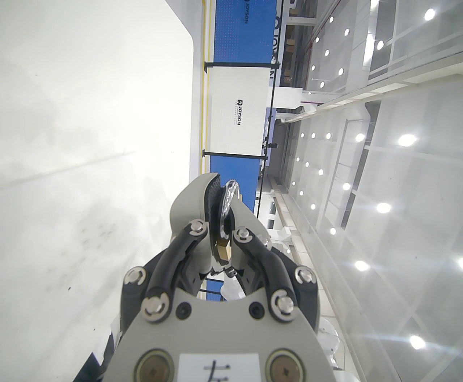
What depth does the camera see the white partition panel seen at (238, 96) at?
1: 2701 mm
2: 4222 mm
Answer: 1: 2701 mm
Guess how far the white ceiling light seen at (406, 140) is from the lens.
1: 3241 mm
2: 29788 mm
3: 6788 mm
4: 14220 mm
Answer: 1: 3241 mm
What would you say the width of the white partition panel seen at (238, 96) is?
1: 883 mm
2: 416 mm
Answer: 1: 883 mm
